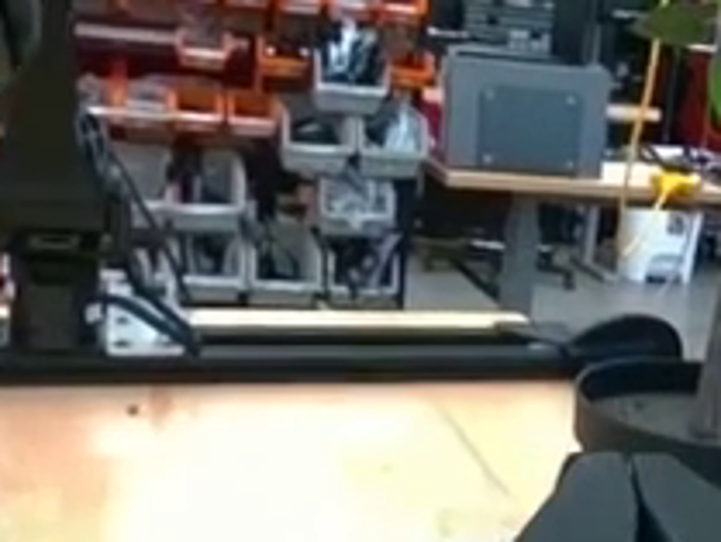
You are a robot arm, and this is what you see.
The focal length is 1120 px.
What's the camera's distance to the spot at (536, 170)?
233.9 centimeters
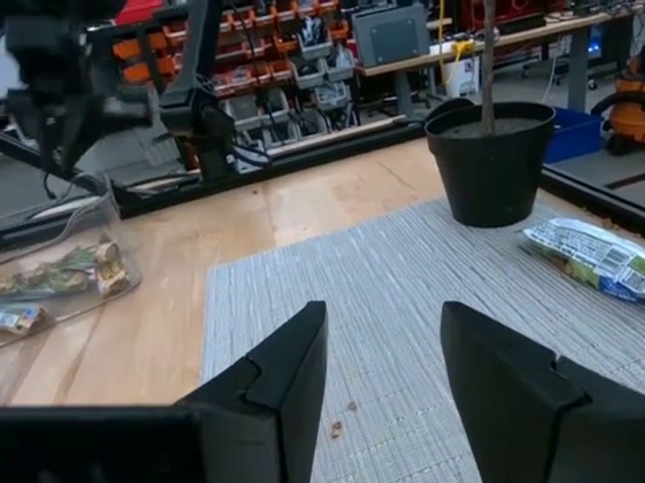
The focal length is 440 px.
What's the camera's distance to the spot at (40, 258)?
46.0 centimeters
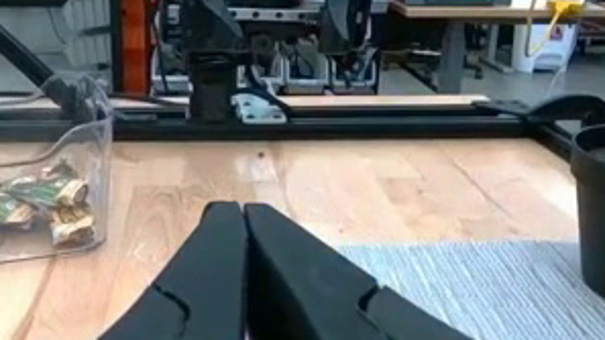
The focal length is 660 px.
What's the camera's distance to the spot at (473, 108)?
83.6 centimeters
